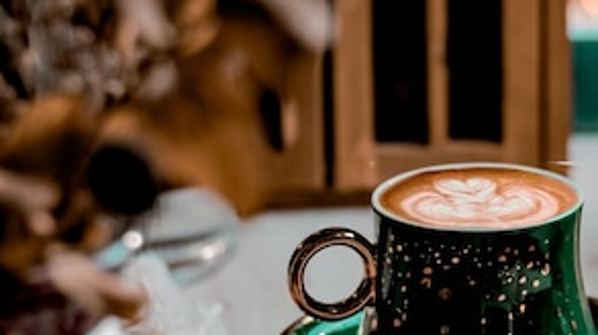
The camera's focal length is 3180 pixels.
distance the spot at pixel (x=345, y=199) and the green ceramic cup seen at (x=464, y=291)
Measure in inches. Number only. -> 15.0
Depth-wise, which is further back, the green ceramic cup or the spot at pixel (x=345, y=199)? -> spot at pixel (x=345, y=199)
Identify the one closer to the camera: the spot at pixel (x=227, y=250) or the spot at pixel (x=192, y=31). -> spot at pixel (x=192, y=31)
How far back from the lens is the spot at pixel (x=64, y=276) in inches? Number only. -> 35.8
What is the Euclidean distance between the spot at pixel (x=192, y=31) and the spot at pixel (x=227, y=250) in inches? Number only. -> 22.4
